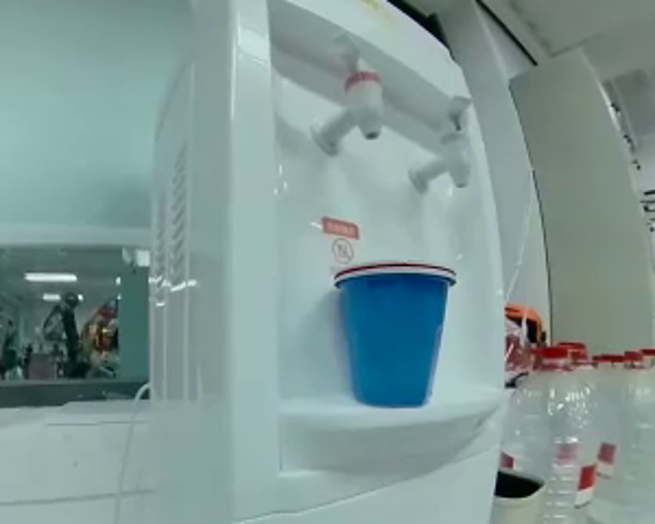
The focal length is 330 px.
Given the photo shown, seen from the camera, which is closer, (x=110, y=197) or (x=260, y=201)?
(x=260, y=201)

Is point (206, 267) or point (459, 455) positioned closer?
point (206, 267)

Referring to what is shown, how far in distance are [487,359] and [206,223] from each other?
28.1cm

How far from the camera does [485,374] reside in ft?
1.01

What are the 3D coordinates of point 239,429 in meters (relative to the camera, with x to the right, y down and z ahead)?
(-0.040, 0.078, 0.138)

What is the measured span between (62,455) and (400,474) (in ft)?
1.37

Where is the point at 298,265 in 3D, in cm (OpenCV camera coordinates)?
(-1.9, 0.2, 22.0)

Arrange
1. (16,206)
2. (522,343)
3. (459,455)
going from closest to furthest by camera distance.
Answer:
1. (459,455)
2. (16,206)
3. (522,343)

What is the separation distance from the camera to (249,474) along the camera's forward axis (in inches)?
5.27

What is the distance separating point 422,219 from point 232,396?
246mm

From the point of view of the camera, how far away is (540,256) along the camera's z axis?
1.42 metres

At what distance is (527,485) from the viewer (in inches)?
23.06

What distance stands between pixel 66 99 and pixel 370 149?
0.91 metres

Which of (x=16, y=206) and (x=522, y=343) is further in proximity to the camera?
(x=522, y=343)

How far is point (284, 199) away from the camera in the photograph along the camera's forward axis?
0.23 metres

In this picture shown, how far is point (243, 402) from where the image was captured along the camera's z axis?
14.3 centimetres

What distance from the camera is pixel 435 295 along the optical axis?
19.2cm

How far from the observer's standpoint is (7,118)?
635 millimetres

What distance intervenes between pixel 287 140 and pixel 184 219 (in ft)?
0.30

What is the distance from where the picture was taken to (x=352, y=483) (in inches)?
6.64

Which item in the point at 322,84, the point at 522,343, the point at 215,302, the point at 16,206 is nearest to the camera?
the point at 215,302

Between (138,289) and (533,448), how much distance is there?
1.10 metres

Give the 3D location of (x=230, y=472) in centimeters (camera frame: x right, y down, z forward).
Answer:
(-4.4, 9.9, 13.0)
